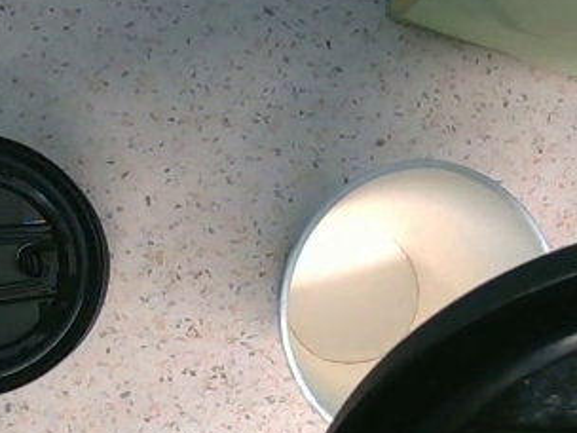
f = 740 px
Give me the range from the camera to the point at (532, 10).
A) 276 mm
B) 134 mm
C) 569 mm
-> A
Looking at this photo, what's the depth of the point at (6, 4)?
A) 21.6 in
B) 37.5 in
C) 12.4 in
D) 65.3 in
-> C
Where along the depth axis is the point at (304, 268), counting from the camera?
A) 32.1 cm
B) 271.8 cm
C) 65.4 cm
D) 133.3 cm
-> A
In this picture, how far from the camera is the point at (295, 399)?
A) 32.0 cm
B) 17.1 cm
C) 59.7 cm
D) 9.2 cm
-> A
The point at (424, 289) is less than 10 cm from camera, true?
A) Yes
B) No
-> B
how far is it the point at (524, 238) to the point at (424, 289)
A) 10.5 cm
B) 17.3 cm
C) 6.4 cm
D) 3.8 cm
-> A
